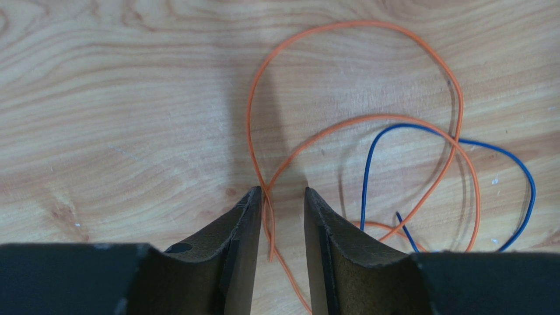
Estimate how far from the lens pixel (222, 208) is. 0.156 m
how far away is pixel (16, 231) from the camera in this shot 0.156 m
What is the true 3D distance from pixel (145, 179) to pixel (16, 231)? 0.082 m
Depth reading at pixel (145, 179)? 0.148 m
